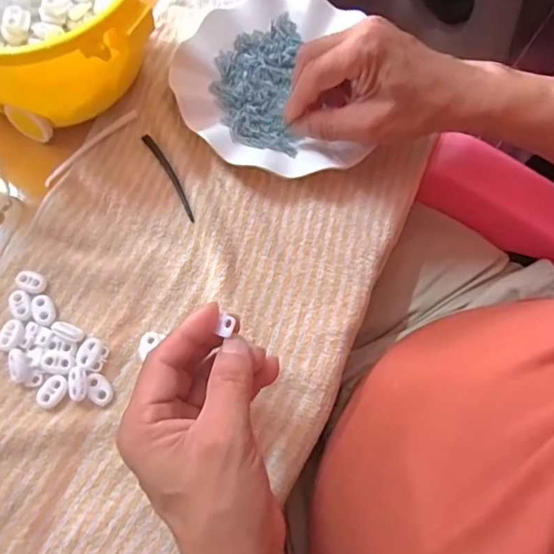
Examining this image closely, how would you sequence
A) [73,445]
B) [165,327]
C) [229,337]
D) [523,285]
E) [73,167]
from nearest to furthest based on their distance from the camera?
1. [229,337]
2. [73,445]
3. [165,327]
4. [73,167]
5. [523,285]

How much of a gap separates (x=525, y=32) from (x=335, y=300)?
3.761 ft

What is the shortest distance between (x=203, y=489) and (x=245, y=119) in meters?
0.283

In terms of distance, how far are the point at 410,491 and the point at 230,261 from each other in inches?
7.32

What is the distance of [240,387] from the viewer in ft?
0.846

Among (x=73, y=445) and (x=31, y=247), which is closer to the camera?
(x=73, y=445)

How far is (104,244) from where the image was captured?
1.208 ft

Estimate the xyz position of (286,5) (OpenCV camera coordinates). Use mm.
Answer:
(7, -243, 448)

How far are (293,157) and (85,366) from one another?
22.0 centimetres

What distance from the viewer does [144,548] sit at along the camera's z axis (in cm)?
30.4

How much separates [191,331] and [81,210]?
159 mm

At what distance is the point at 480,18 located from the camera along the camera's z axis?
1208 mm

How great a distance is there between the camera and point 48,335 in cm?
33.3

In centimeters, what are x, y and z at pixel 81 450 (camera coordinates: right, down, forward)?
(-12.6, 11.1, 31.8)

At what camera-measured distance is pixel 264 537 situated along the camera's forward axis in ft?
0.791

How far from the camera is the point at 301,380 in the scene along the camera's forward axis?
34.8cm

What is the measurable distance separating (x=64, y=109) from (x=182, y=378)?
0.225 meters

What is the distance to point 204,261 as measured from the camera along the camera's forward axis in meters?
0.371

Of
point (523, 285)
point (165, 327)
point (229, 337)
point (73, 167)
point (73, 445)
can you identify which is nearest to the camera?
point (229, 337)

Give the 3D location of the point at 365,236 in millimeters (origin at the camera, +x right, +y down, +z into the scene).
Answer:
(64, -31, 388)

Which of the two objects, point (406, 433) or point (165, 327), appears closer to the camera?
point (406, 433)

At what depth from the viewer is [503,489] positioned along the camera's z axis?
0.797 feet

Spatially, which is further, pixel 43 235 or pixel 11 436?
pixel 43 235
